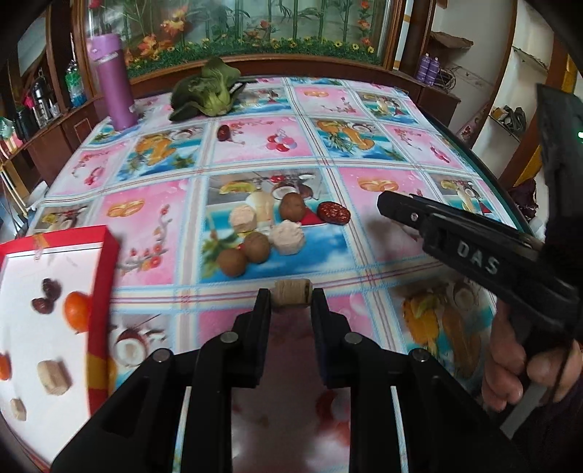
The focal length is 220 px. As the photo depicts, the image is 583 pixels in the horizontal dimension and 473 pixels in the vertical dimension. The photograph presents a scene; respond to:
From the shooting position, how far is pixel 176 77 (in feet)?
2.69

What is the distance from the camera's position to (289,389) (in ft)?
0.39

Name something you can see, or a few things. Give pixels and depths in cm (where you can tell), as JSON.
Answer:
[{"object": "purple flask", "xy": [113, 79]}, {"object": "tablecloth", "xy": [254, 145], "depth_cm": 26.9}]

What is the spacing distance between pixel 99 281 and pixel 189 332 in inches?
3.35

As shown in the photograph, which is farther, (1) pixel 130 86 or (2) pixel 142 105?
(2) pixel 142 105

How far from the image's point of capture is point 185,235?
0.601 feet

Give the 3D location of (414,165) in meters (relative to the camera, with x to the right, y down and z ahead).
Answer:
(0.183, -0.108, 0.276)

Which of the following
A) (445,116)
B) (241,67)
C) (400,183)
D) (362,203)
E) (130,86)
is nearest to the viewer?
(362,203)

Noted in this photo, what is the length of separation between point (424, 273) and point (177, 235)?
0.736ft

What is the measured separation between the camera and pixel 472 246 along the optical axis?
64 millimetres

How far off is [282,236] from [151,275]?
114mm

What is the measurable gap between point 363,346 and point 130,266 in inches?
7.46

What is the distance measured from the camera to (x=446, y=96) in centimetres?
98.8

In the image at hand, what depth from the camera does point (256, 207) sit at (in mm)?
206

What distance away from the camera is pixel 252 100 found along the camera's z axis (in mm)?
371

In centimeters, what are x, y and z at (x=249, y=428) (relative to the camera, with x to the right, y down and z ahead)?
(-2.5, 11.8, 10.1)

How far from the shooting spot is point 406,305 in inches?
6.17

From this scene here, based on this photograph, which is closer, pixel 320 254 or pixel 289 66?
pixel 320 254
